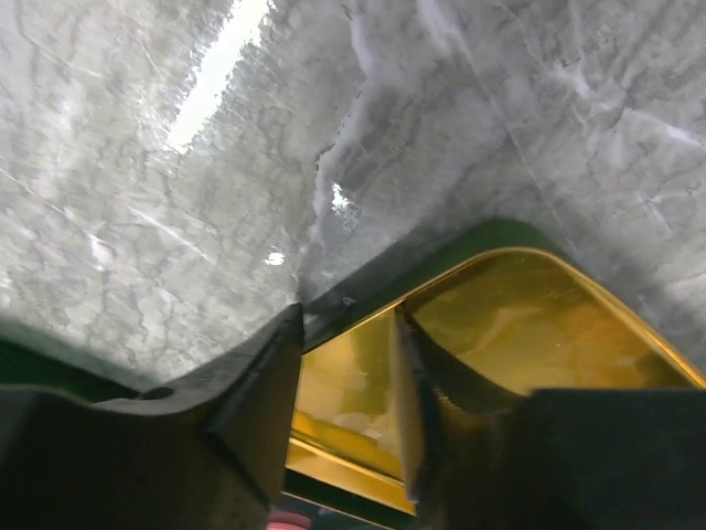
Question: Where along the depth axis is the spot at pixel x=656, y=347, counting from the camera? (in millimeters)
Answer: It's 145 millimeters away.

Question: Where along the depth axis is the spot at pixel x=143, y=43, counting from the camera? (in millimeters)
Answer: It's 92 millimeters away.

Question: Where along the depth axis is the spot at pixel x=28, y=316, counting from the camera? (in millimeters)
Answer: It's 170 millimeters away.

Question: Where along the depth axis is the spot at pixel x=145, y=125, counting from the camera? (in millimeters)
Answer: It's 106 millimeters away.

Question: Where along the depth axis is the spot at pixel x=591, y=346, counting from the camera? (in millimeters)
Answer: It's 150 millimeters away.

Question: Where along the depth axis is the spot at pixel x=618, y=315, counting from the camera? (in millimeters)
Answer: It's 137 millimeters away.

